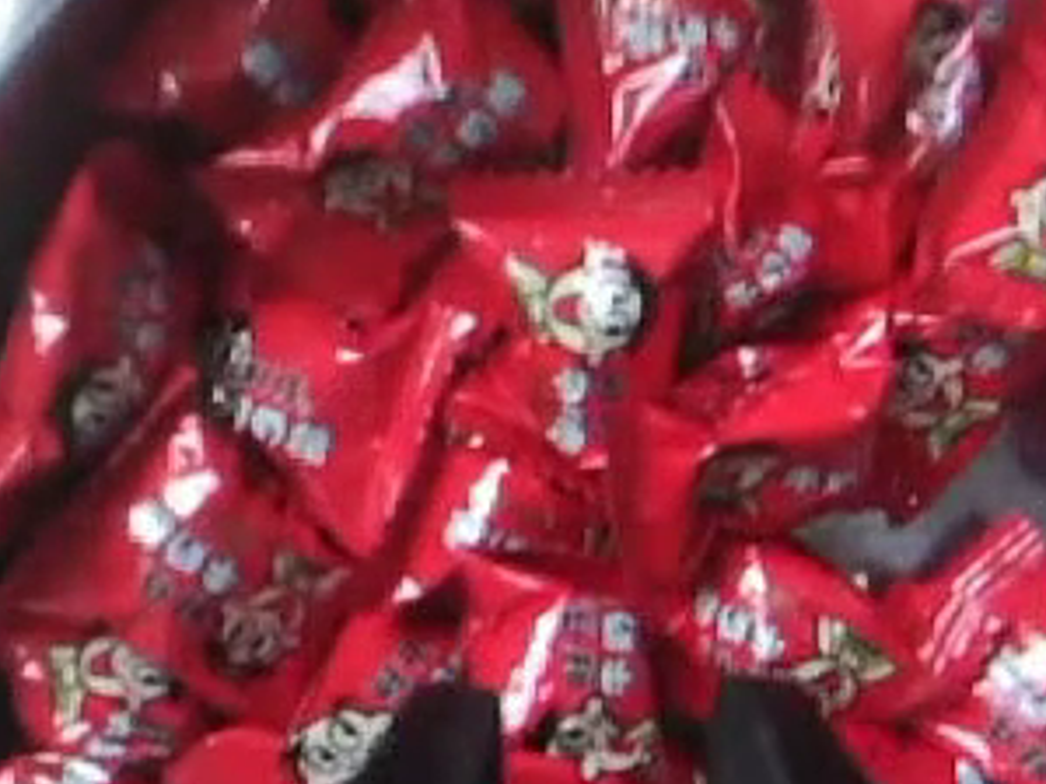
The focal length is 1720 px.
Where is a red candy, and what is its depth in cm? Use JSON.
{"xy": [106, 320], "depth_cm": 18.8}
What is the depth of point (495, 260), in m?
0.192
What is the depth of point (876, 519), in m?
0.210
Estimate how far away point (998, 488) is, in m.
0.215
